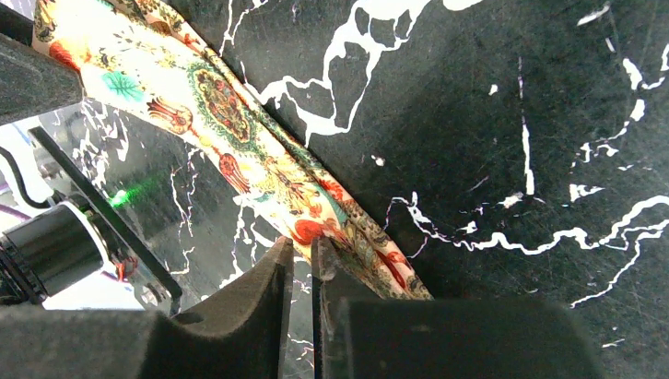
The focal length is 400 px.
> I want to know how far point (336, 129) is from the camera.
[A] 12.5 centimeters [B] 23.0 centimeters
A
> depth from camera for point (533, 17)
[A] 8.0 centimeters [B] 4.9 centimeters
A
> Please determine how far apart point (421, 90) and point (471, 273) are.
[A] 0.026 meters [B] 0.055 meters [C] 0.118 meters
B
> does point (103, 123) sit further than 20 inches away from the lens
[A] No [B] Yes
A
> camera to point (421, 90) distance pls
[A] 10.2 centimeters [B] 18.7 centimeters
A
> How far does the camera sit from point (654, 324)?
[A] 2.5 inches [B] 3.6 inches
B
